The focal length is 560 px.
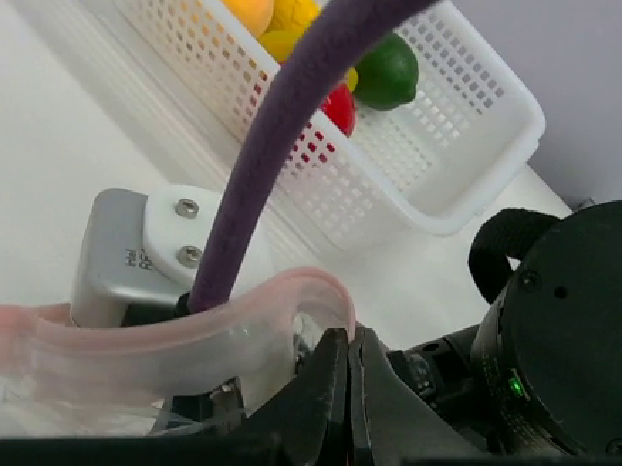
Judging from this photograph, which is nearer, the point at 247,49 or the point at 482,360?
the point at 482,360

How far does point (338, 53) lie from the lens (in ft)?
0.235

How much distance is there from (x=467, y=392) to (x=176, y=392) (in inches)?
3.45

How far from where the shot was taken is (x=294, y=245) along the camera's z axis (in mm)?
417

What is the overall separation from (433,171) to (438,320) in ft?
0.529

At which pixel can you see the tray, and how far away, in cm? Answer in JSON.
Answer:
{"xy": [430, 179], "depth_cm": 53.0}

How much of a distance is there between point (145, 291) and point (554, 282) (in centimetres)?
8.4

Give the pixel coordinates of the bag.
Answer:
(68, 392)

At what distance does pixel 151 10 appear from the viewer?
41.3 centimetres

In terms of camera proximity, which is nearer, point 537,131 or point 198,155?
point 198,155

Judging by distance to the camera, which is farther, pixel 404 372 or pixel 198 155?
pixel 198 155

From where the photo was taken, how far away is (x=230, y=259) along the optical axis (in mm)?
109

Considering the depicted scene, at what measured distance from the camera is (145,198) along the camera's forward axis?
13.7cm

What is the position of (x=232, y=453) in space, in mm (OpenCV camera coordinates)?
(-5, 14, 33)

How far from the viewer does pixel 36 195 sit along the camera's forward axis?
343 millimetres

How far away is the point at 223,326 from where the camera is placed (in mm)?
115

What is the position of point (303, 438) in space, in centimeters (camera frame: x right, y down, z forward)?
(-0.1, 2.9, 7.7)

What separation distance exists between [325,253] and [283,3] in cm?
22.5

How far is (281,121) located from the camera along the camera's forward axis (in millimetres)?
82
